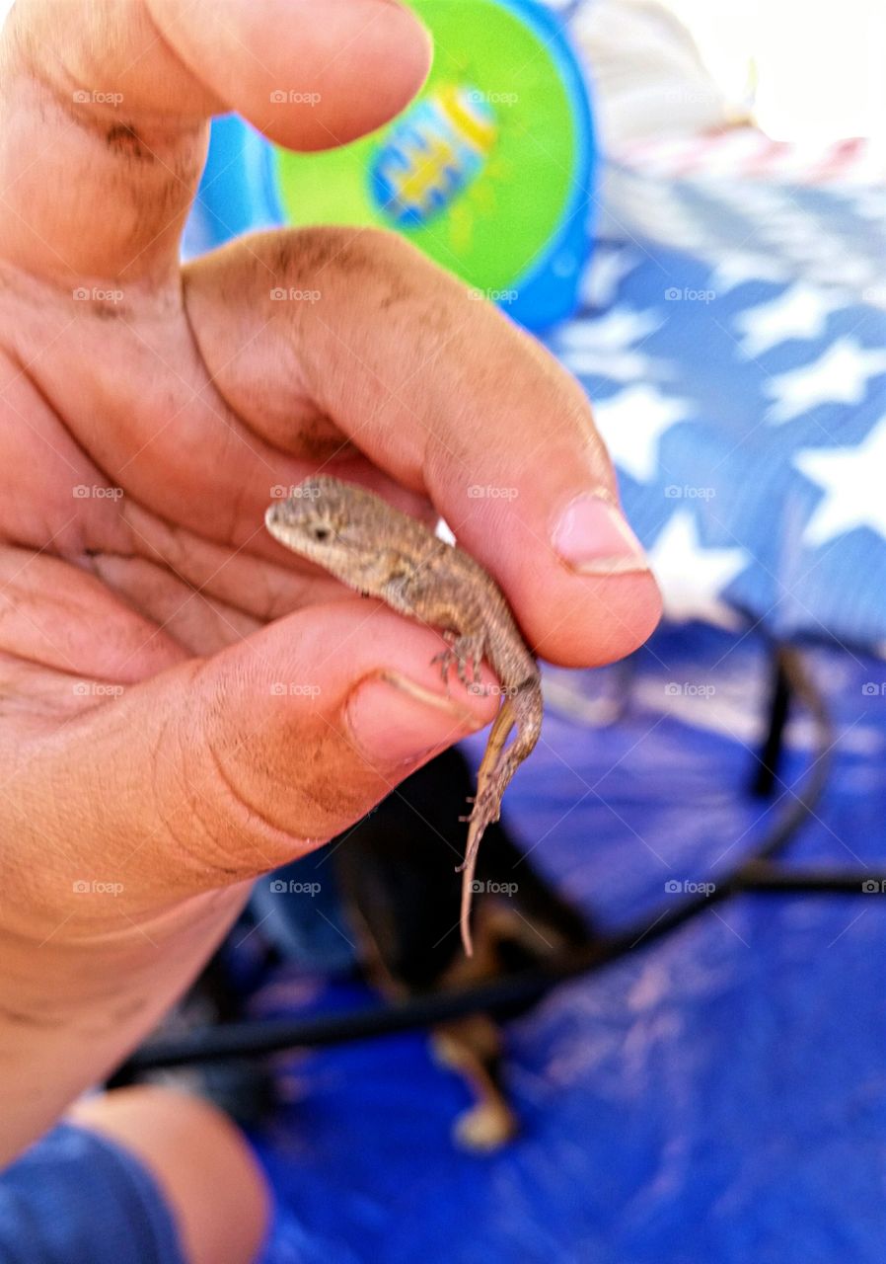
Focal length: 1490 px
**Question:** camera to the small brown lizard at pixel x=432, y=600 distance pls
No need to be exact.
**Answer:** 6 inches

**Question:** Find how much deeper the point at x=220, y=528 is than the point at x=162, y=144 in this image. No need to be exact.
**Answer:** 1 inch

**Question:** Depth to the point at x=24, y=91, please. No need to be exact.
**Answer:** 6 inches

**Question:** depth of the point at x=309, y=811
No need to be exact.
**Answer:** 6 inches

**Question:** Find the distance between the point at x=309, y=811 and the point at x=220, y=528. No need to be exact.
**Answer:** 2 inches

